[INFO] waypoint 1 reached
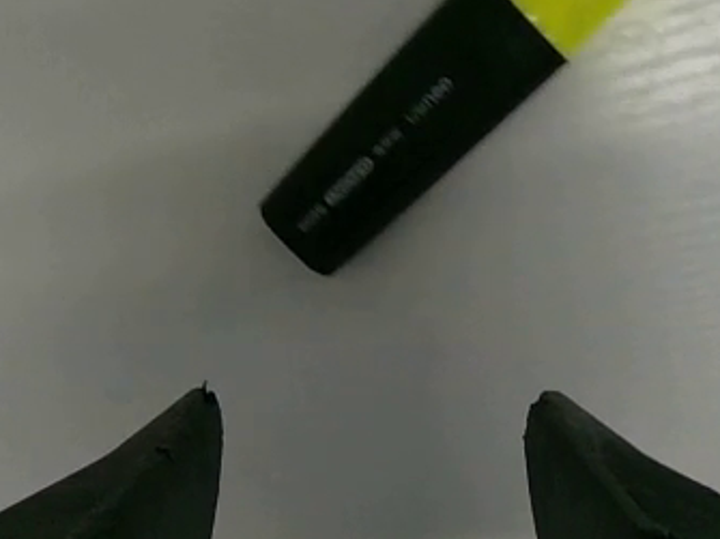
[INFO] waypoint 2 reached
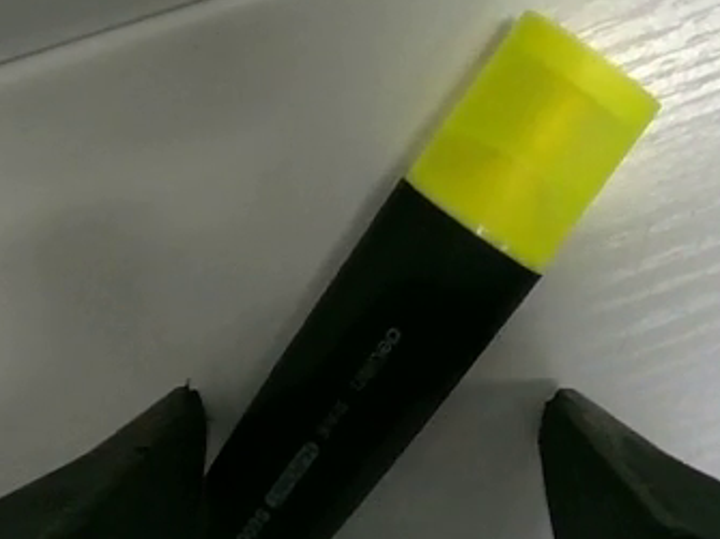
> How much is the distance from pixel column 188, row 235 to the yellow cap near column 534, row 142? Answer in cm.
6.0 centimetres
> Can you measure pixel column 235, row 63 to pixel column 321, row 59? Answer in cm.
1.4 centimetres
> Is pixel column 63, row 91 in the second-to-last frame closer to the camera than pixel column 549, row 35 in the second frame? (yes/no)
no
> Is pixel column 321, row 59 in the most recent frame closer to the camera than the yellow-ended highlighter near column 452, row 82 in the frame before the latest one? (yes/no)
yes
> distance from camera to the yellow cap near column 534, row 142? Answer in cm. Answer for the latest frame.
12.5 centimetres
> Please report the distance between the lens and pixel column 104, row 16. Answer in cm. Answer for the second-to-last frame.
20.2 centimetres
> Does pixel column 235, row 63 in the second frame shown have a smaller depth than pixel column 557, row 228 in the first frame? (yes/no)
yes
